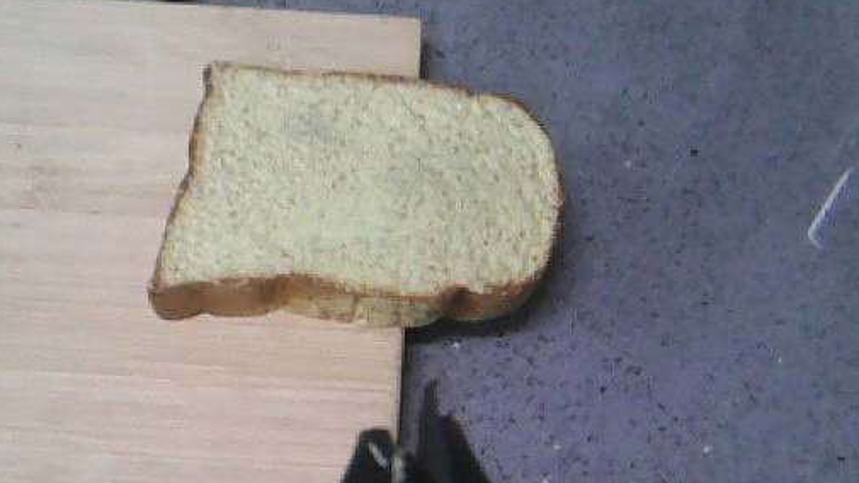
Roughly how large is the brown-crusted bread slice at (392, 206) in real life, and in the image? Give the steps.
Real span: about 13.8 cm
Edges: (179, 188), (557, 220)
Span in pixels = sqrt((557 - 179)^2 + (220 - 188)^2) = 379 px
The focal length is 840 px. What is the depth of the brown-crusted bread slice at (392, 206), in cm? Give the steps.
Distance from the camera = focal length * real span / span in pixels = 840 * 13.8 / 379 = 30.6 cm
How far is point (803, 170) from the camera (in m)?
0.365
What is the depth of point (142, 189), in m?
0.327
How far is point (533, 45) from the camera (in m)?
0.411
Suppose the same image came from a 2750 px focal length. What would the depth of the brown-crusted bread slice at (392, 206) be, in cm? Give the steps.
Distance from the camera = focal length * real span / span in pixels = 2750 * 13.8 / 379 = 100.1 cm
